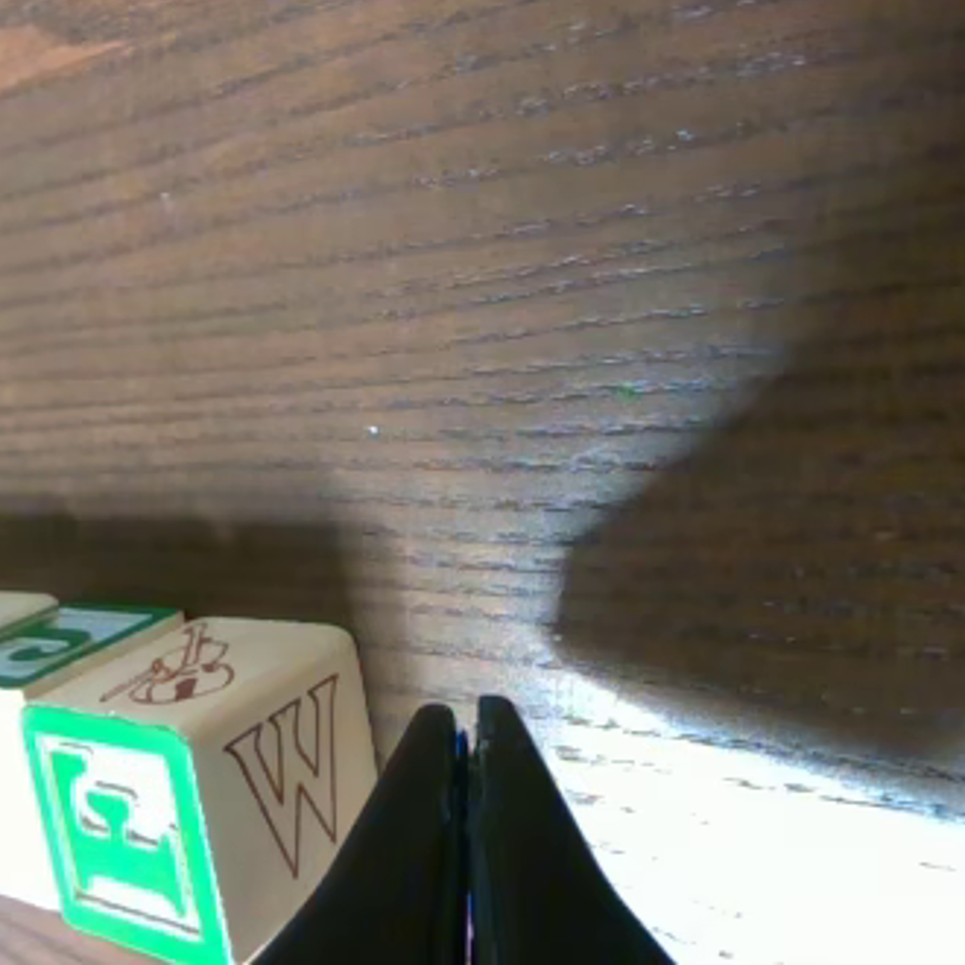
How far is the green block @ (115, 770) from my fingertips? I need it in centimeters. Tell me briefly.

Roughly 3.9 cm.

